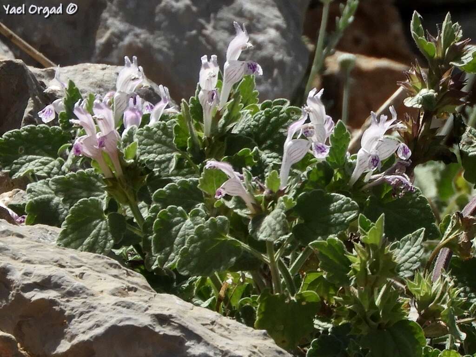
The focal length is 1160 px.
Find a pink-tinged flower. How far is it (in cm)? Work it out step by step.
Position in the image: (236, 65)
Edges: (221, 109), (243, 24)
Apparent size = √((243 − 221)² + (109 − 24)²) = 88 px
Physical size ≈ 2.9 cm
Distance from the camera = focal length × physical size ÷ apparent size = 1160 × 2.9 ÷ 88 = 38.2 cm
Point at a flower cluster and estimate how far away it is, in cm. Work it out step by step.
Position in the image: (229, 76)
Edges: (203, 132), (246, 30)
Apparent size = √((246 − 203)² + (132 − 30)²) = 111 px
Physical size ≈ 3.6 cm
Distance from the camera = focal length × physical size ÷ apparent size = 1160 × 3.6 ÷ 111 = 37.6 cm
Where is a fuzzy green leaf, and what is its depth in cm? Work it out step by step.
Position in the image: (287, 317)
Edges: (255, 322), (317, 312)
Apparent size = √((317 − 255)² + (322 − 312)²) = 63 px
Physical size ≈ 1.9 cm
Distance from the camera = focal length × physical size ÷ apparent size = 1160 × 1.9 ÷ 63 = 35.0 cm
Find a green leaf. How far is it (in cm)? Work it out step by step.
Position in the image: (403, 214)
Edges: (365, 206), (434, 222)
Apparent size = √((434 − 365)² + (222 − 206)²) = 71 px
Physical size ≈ 2.3 cm
Distance from the camera = focal length × physical size ÷ apparent size = 1160 × 2.3 ÷ 71 = 37.6 cm
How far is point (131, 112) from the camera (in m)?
0.399
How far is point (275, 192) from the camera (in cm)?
34.9
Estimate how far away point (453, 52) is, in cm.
40.2
